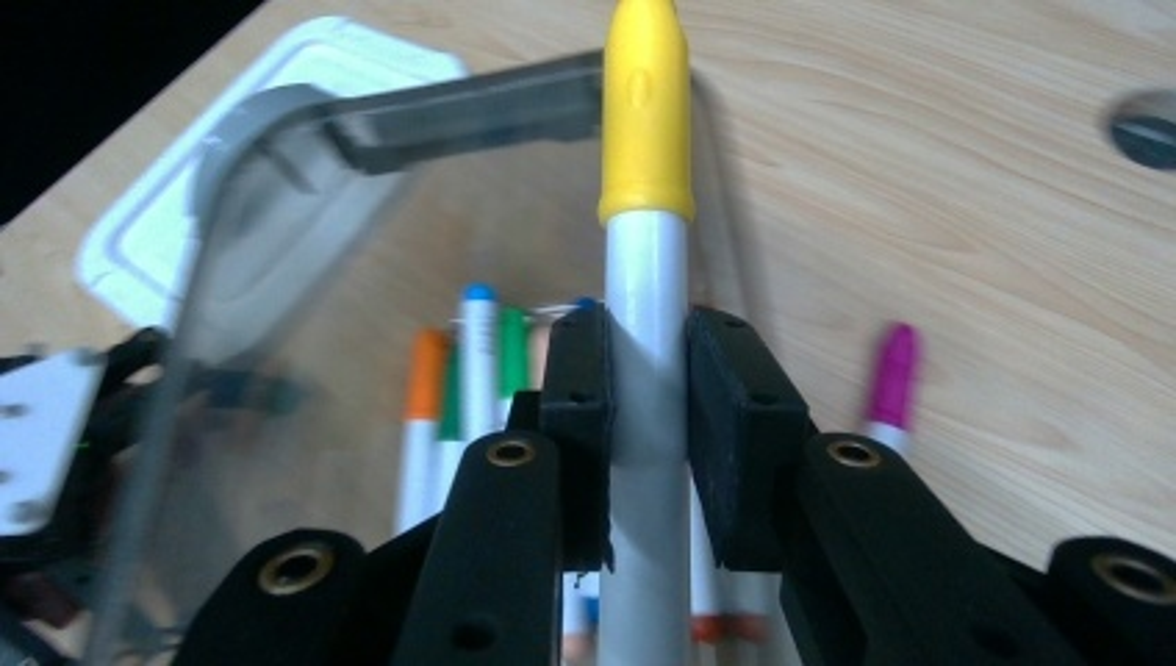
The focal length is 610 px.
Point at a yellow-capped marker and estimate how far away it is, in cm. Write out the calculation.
Location: (647, 65)
Endpoints: (606, 112), (689, 112)
Size in pixels = 689 - 606 = 83 px
Actual size: about 1.7 cm
Depth = focal length * actual size / size in pixels = 610 * 1.7 / 83 = 12.5 cm
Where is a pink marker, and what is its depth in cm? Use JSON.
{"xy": [897, 373], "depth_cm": 24.0}
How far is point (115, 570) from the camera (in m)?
0.14
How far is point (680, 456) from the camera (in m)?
0.10
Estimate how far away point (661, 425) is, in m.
0.10
